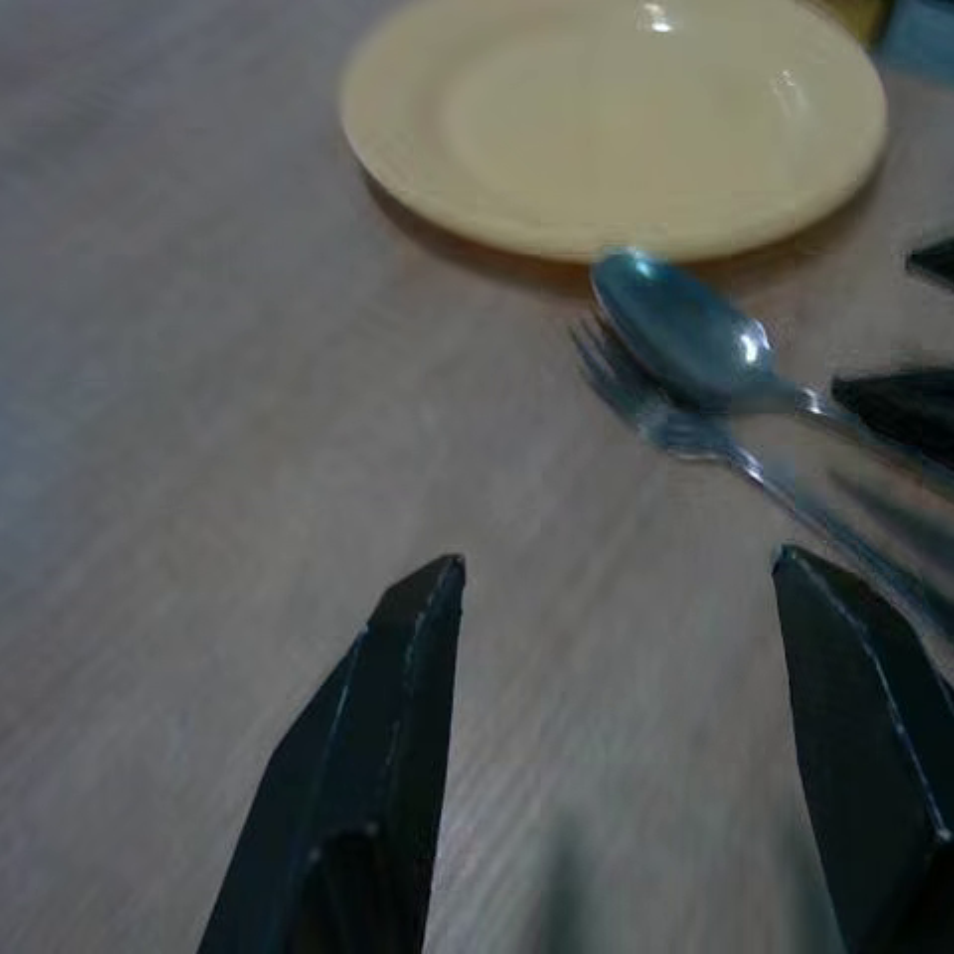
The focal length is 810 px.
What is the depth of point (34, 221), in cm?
28.5
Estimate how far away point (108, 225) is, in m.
0.283
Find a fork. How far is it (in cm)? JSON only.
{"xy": [692, 436], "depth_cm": 22.5}
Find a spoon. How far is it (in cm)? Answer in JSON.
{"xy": [710, 352], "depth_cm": 23.3}
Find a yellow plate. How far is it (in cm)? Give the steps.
Position in the image: (547, 128)
Opposite edges: (346, 130), (885, 130)
Span in the image = 885 - 346 = 539 px
True span ~ 19.5 cm
Depth = focal length * true span / span in the image = 810 * 19.5 / 539 = 29.3 cm
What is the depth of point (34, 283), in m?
0.266
